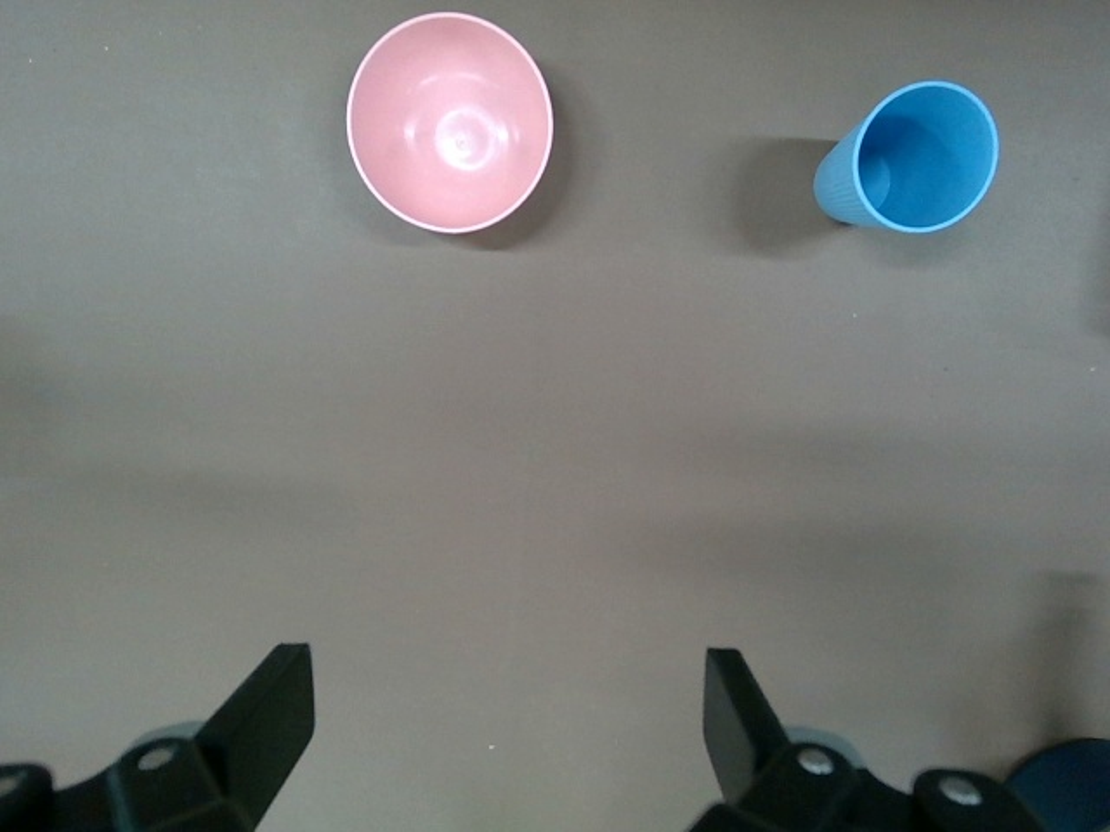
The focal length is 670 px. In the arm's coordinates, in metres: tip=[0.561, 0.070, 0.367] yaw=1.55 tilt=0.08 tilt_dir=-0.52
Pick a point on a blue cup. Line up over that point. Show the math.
Blue cup: at (914, 165)
Spot straight below the gripper: (557, 409)
Error right in the picture ≈ 0.243 m
Error up in the picture ≈ 0.173 m
Picture right, in the arm's axes = (cos(yaw), sin(yaw)) = (cos(1.55), sin(1.55)) = (0.021, 1.000)
Picture up, in the arm's axes = (-sin(yaw), cos(yaw)) = (-1.000, 0.021)
Move = error right × picture right + error up × picture up = 0.243 × (0.021, 1.000) + 0.173 × (-1.000, 0.021) = (-0.168, 0.247) m
Target = tip + move = (0.561, 0.070) + (-0.168, 0.247) = (0.393, 0.317) m
Length of the move = √((-0.168)² + 0.247²) = 0.299 m
Lined up before moving (within 0.02 m)? 0.299 ≥ 0.02, so no
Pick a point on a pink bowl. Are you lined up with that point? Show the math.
Pink bowl: at (448, 104)
Spot straight below the gripper: (557, 409)
Error right in the picture ≈ -0.075 m
Error up in the picture ≈ 0.221 m
Picture right, in the arm's axes = (cos(yaw), sin(yaw)) = (cos(1.55), sin(1.55)) = (0.021, 1.000)
Picture up, in the arm's axes = (-sin(yaw), cos(yaw)) = (-1.000, 0.021)
Move = error right × picture right + error up × picture up = -0.075 × (0.021, 1.000) + 0.221 × (-1.000, 0.021) = (-0.223, -0.070) m
Target = tip + move = (0.561, 0.070) + (-0.223, -0.070) = (0.338, 0.000) m
Length of the move = √((-0.223)² + (-0.070)²) = 0.234 m
Lined up (within 0.02 m)? 0.234 ≥ 0.02, so no
